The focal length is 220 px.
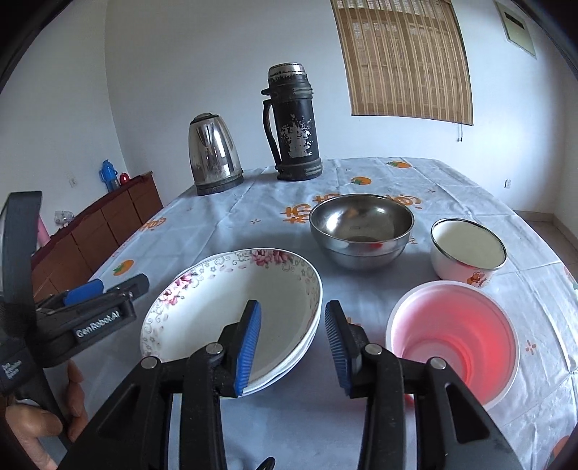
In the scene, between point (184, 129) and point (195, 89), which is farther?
point (184, 129)

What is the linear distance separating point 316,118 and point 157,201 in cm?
195.1

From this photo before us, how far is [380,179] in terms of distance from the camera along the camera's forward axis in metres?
0.528

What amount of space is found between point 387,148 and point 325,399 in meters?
1.947

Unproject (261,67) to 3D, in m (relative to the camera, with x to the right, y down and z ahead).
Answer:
(-0.244, -1.504, 1.376)

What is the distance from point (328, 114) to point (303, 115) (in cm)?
133.2

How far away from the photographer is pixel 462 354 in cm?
14.2

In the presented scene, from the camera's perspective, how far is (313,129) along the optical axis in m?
0.533

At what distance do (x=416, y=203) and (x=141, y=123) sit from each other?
8.763 feet

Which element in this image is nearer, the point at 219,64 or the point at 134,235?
the point at 134,235

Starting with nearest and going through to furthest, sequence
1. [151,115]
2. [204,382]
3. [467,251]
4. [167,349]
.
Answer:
[204,382], [167,349], [467,251], [151,115]

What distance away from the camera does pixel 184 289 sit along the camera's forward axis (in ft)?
0.764

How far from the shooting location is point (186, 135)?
1.801 meters

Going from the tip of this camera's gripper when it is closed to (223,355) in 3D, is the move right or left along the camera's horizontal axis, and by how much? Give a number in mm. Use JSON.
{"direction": "left", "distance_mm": 26}

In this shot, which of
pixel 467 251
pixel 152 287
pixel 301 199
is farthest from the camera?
pixel 301 199

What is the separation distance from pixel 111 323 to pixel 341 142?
1.914m

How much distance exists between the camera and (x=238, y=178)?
65.7cm

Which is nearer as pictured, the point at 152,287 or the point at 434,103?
the point at 152,287

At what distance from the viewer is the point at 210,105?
1609 millimetres

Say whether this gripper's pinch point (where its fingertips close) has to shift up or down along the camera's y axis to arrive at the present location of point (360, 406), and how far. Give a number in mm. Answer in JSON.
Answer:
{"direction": "down", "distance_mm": 87}

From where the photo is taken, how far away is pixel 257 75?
4.660 ft

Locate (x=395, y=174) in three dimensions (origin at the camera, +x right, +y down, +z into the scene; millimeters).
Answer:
(296, -212, 556)

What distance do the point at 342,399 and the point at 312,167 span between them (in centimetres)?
55.2

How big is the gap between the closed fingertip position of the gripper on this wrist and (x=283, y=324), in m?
0.071

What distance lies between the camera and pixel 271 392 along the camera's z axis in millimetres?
157

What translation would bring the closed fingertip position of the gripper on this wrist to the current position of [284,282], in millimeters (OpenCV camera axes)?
(-7, -2, 96)

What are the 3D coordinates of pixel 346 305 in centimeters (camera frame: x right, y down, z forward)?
(5.9, 6.0, 22.5)
